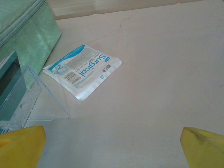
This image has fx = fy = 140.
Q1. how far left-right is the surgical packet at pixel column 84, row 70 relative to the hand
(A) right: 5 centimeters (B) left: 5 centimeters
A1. B

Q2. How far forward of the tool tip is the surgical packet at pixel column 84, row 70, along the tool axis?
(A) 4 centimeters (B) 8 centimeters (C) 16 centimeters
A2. C

